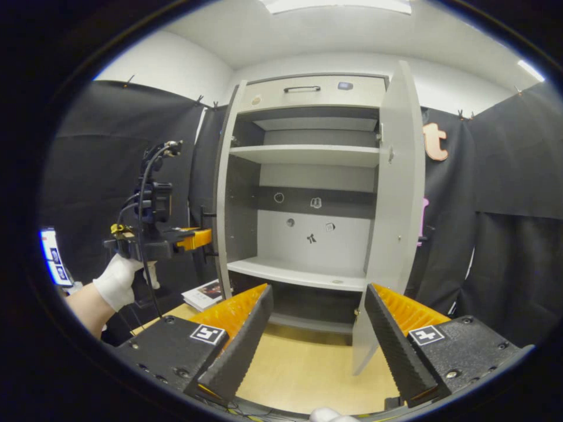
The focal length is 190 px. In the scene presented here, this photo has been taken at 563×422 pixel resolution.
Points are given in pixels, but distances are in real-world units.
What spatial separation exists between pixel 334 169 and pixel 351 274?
1.696 ft

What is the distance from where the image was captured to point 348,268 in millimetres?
773

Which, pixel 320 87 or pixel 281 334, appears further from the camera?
pixel 281 334

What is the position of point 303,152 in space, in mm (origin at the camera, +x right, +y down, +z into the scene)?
(62, -205, 553)

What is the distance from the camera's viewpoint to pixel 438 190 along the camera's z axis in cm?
78.5

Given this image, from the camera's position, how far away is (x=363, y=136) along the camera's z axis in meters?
0.690

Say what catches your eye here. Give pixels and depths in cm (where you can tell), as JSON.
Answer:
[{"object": "dark handle", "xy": [302, 88], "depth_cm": 48.2}, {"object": "wooden floor", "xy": [305, 369]}, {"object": "booklet", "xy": [205, 293], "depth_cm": 75.3}, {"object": "lit screen", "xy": [53, 258]}, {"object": "light grey shoe cabinet", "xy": [305, 155], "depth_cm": 59.8}]

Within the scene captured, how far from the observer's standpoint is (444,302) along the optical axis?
758 mm

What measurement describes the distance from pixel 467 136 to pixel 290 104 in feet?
3.876

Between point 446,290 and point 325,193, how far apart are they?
1091 millimetres

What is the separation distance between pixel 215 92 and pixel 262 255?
4.893ft

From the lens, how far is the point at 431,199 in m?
0.805

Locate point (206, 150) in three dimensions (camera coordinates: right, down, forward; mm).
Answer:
(-525, -456, 1142)

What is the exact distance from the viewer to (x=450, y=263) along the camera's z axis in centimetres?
75.8

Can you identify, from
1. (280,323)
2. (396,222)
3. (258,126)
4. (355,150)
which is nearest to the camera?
(396,222)

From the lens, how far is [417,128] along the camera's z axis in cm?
18.4

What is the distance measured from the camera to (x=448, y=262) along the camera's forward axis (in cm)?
76.4

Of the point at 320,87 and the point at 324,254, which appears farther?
the point at 324,254
